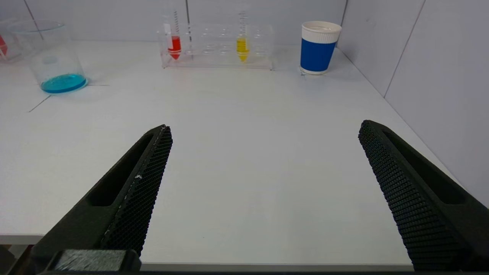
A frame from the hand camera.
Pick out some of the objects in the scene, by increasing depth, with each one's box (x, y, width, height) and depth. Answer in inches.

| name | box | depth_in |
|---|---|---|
| clear plastic cup | [8, 20, 79, 74] | 16.1 |
| blue paper cup | [300, 21, 42, 54] | 18.5 |
| test tube | [164, 0, 17, 60] | 19.5 |
| test tube | [236, 1, 13, 62] | 20.5 |
| clear test tube rack | [158, 24, 116, 46] | 22.1 |

